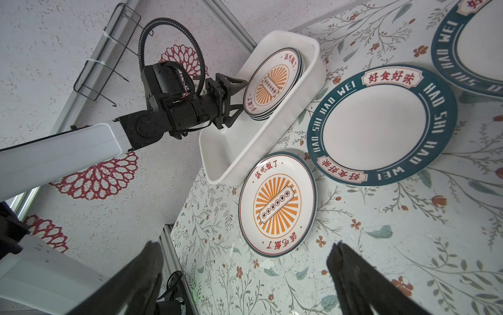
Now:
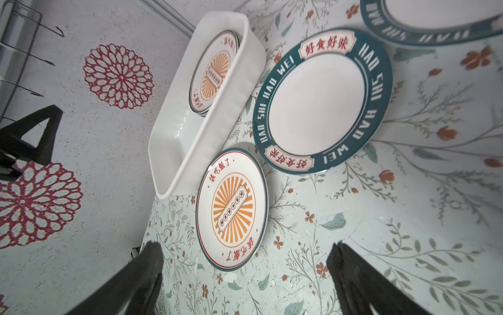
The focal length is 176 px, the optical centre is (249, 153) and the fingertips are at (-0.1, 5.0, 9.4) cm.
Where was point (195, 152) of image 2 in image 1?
[249, 150]
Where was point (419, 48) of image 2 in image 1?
[486, 95]
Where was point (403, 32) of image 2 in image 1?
[472, 79]
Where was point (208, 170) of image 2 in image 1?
[255, 168]
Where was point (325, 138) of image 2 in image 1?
[381, 158]
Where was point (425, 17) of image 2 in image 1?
[496, 70]
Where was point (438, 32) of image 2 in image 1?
out of view
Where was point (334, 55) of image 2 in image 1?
[398, 87]
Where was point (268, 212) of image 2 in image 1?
[315, 213]
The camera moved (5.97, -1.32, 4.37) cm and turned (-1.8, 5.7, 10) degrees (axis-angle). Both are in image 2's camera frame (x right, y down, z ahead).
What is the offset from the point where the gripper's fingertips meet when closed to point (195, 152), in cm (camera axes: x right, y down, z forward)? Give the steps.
In image 1: (249, 150)
Lens distortion: small
Without the rotation = (249, 150) rotated by (1.8, -5.7, -10) degrees = (231, 146)
Parallax in x = 231 - 195 = 36 px
Pixels from centre = 231 - 249 = -18 px
Depth = (focal length * move right - pixels from centre * move ahead) / parallax = (176 * 5.97 - (-18) * 4.37) / 36 = (1050.72 - (-78.66)) / 36 = 1129.38 / 36 = 31.4 cm
Right of the camera = (x - centre x) * depth / focal length = (195 - 249) * 31.4 / 176 = -9.6 cm
Down from the camera = (y - centre y) * depth / focal length = (152 - 153) * 31.4 / 176 = -0.2 cm
Offset = (right, down, depth) - fingertips = (-9.6, -0.2, 31.4) - (-0.1, 5.0, 9.4) = (-9.5, -5.2, 22.0) cm
If I closed now, would that point be between the fingertips? no
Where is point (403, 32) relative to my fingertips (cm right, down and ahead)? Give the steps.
In image 1: (472, 79)
Lens distortion: small
Without the rotation = (472, 79) rotated by (1.8, -5.7, -10) degrees = (420, 48)
Parallax in x = 420 - 403 = 17 px
Pixels from centre = 420 - 249 = 171 px
Depth = (focal length * move right - pixels from centre * move ahead) / parallax = (176 * 5.97 - 171 * 4.37) / 17 = (1050.72 - 747.27) / 17 = 303.45 / 17 = 17.8 cm
Right of the camera ≈ 15.6 cm
Down from the camera ≈ -11.4 cm
Offset = (right, down, depth) - fingertips = (15.6, -11.4, 17.8) - (-0.1, 5.0, 9.4) = (15.7, -16.4, 8.4) cm
If I closed now, would that point be between the fingertips? no
